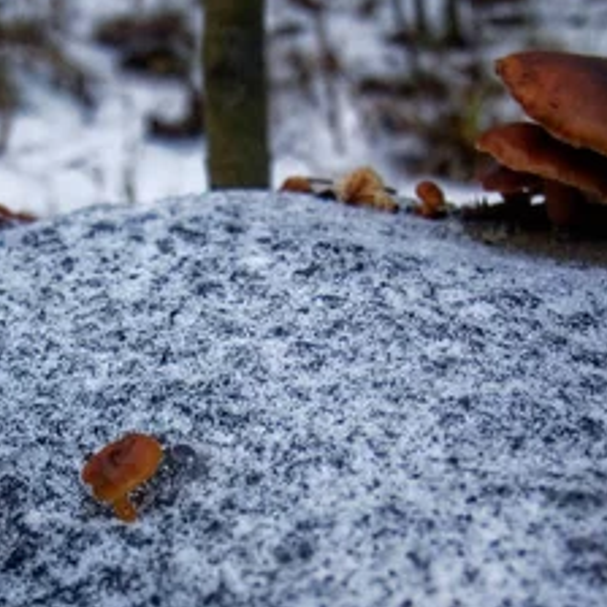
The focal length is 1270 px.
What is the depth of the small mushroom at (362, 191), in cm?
41.6
